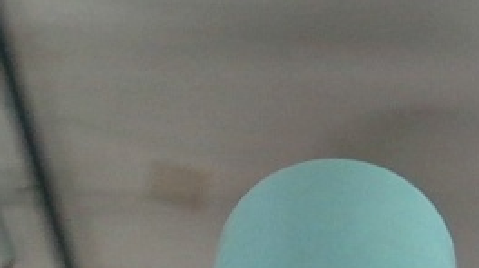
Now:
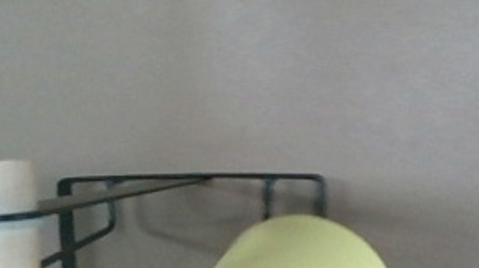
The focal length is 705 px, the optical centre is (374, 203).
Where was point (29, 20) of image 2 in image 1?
out of view
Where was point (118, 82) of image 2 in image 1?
out of view
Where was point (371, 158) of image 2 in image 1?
out of view
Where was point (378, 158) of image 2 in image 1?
out of view
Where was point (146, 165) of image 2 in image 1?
out of view
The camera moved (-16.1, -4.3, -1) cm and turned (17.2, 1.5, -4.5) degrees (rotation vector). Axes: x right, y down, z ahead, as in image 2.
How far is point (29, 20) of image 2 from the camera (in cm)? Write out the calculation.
In image 1: out of view, so can't triangulate
Depth by eye ≈ 34.9 cm
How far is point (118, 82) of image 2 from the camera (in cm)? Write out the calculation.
In image 1: out of view, so can't triangulate
Depth by eye ≈ 35.0 cm
